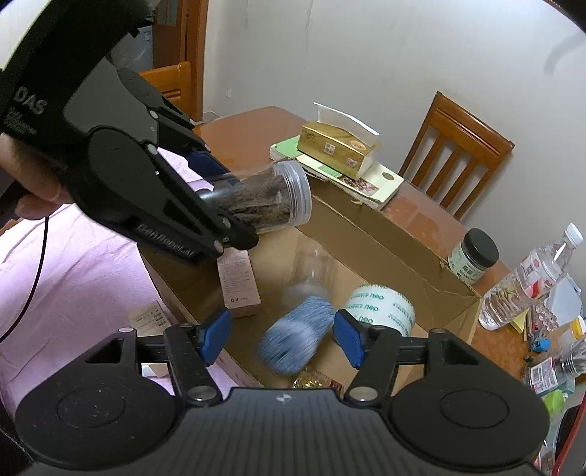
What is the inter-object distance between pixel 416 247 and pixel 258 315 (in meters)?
0.195

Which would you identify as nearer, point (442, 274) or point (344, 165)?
point (442, 274)

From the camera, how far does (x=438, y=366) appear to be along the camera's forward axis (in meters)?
0.065

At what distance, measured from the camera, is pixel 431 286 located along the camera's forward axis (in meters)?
0.287

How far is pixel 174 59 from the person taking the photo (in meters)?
1.674

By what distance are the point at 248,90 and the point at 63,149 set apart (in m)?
1.856

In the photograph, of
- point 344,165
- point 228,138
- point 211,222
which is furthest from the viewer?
point 228,138

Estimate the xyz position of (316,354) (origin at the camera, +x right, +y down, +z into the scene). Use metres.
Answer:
(0.037, 0.115, 0.288)

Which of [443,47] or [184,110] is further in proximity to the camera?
[443,47]

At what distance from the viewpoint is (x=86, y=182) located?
79mm

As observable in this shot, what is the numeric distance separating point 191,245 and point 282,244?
0.260 metres

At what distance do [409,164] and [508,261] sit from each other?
663mm

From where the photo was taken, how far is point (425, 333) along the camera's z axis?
1.053 feet

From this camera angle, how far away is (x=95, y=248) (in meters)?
0.317

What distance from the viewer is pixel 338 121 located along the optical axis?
0.452 m

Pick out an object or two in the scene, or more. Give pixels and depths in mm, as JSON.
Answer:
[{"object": "blue knitted roll", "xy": [296, 338], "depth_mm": 246}, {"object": "pink cloth", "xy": [73, 275], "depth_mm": 288}, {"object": "small pink carton", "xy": [238, 286], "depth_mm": 295}]

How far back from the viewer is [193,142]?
17.8cm

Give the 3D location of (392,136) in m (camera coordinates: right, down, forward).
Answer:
(0.509, -0.540, 1.127)
